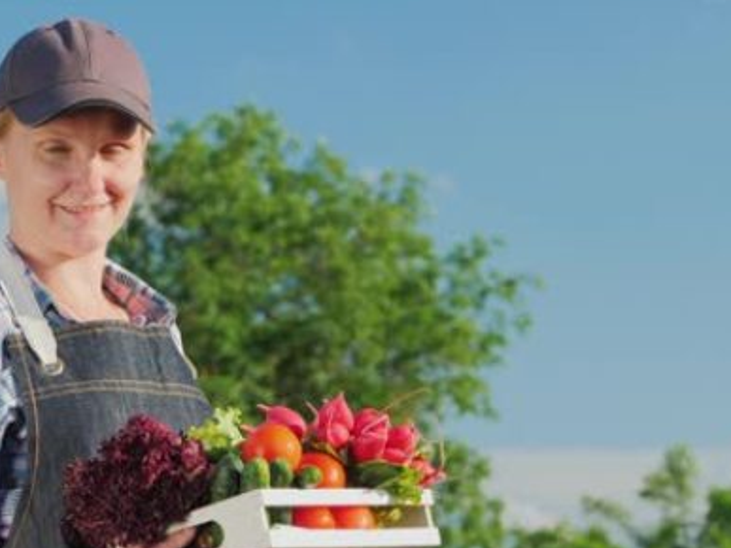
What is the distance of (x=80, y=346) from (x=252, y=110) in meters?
27.7

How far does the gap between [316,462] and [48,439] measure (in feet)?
1.34

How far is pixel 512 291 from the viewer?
3050 centimetres

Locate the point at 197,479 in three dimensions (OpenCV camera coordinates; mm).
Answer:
(-247, 302, 2958)

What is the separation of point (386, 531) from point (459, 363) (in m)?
27.2

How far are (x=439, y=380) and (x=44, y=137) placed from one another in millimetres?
27161

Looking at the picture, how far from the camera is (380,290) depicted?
98.0ft

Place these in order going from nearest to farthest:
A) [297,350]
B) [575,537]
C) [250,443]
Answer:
[250,443]
[297,350]
[575,537]

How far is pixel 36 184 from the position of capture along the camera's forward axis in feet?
10.4

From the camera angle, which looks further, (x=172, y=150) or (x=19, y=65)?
(x=172, y=150)

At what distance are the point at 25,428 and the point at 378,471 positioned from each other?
545mm

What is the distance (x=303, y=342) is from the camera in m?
29.2

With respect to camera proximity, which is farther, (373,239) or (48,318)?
(373,239)

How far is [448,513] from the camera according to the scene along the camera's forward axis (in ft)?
96.4

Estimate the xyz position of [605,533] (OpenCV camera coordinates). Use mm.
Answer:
(4777, 5175, 40298)

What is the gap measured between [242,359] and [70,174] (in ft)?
83.2

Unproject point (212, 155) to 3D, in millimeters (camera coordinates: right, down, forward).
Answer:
(-2299, -1774, 30282)

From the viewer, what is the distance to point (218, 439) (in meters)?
3.02

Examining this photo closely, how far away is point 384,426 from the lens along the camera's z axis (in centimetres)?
316

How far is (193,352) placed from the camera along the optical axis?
28562 mm

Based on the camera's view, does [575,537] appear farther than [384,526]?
Yes

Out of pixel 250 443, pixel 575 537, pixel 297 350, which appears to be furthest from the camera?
pixel 575 537

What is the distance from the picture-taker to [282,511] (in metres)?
2.93
